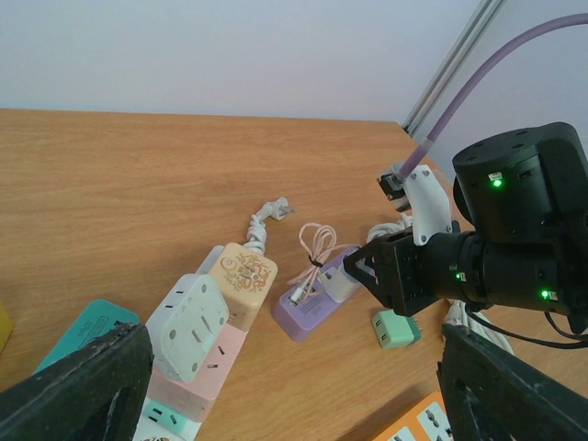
**Question:** Would the plug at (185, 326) be on the left or right hand side of a person facing the camera head-on?
**Answer:** right

**Question:** If I poke the right side of the purple power strip, as seen in the image, does it move closer to the plug?
**Answer:** yes

**Question:** Suppose the plug were placed in the purple power strip's spot. Would it appear smaller in the camera image than it does now?
**Answer:** yes

